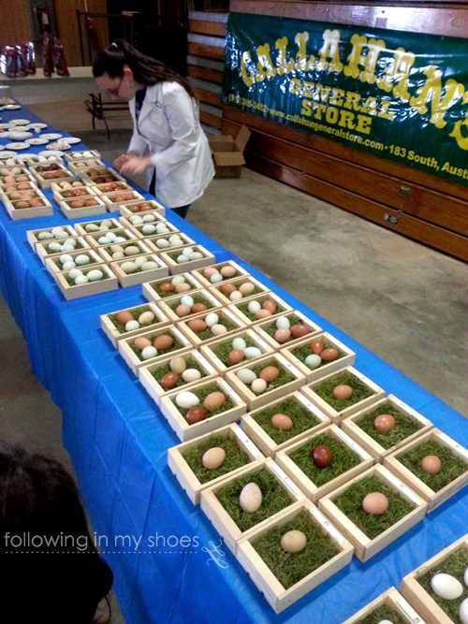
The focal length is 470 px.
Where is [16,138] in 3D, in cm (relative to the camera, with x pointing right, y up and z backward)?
(-161, 128, -345)

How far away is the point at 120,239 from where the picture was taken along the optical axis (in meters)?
2.11

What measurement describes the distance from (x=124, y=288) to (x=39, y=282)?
34 centimetres

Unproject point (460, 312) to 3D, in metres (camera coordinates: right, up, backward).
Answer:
(1.63, -0.01, -3.34)

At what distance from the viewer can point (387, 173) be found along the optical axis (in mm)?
4359

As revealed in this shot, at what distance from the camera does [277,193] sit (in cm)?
535

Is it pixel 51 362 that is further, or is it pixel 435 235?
pixel 435 235

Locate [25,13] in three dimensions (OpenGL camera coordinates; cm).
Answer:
(-375, 538, -838)

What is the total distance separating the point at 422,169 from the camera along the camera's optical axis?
13.1 ft

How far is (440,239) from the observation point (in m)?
4.09

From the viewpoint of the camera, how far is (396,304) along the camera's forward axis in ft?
11.1

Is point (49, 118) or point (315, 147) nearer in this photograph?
point (315, 147)

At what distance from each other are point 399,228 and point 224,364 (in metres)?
3.49

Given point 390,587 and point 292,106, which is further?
point 292,106

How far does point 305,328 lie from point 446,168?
2929mm

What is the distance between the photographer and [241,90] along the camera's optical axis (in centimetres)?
577

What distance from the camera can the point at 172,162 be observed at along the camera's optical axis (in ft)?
8.36

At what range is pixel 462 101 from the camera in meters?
3.57

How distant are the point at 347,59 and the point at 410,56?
694 millimetres

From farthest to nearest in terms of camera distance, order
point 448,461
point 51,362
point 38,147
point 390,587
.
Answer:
point 38,147 > point 51,362 > point 448,461 > point 390,587

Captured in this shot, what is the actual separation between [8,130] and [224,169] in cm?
259

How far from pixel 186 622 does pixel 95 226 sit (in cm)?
170

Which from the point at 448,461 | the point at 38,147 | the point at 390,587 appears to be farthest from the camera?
the point at 38,147
